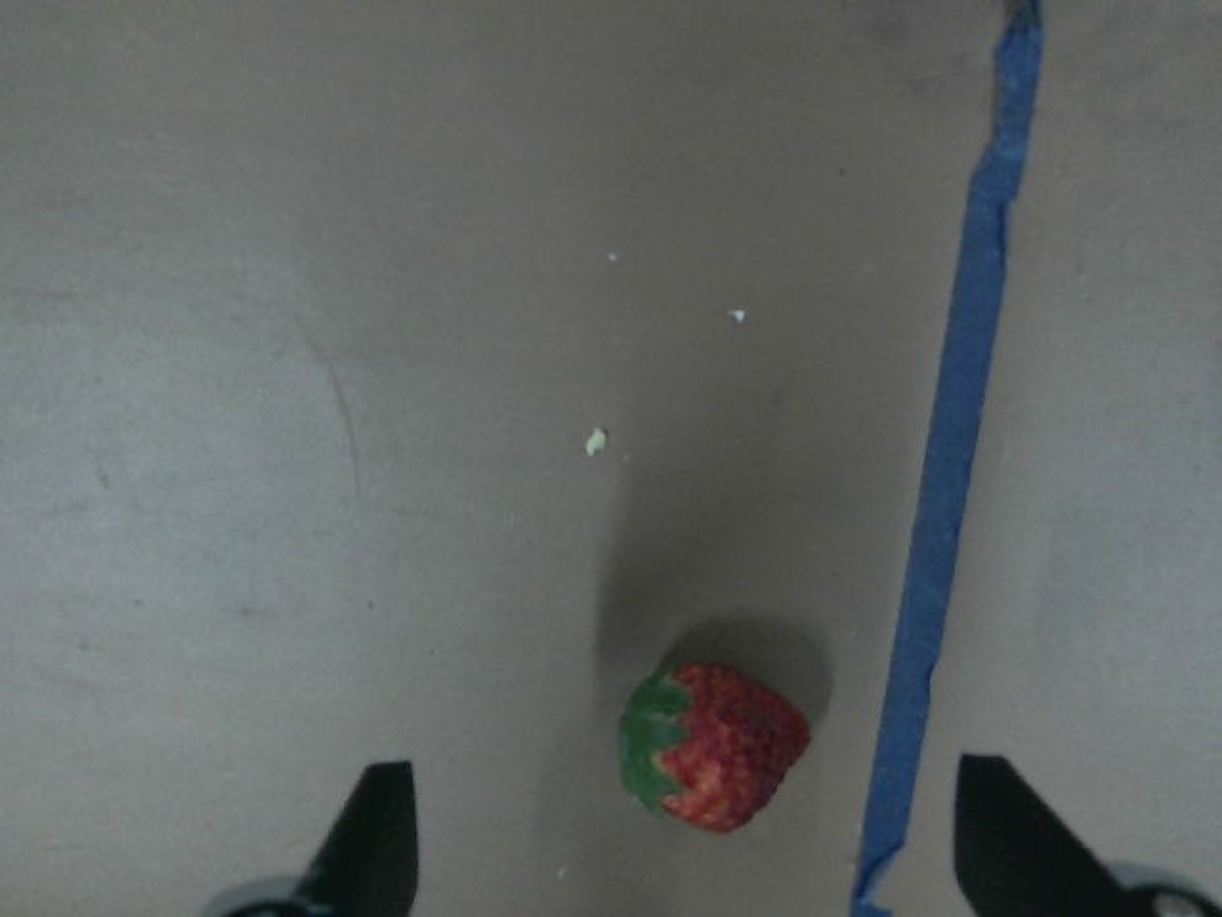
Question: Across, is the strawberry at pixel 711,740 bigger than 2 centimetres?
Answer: yes

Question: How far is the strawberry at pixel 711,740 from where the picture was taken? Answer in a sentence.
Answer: The depth is 16.5 centimetres.

